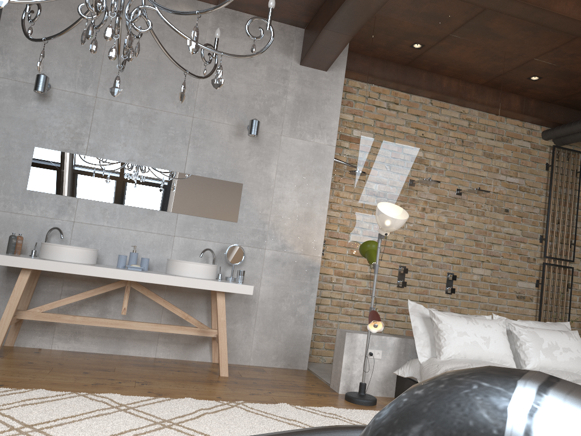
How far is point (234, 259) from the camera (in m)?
4.590
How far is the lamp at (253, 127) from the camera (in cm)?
477.7
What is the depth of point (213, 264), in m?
4.503
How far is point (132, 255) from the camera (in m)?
4.324
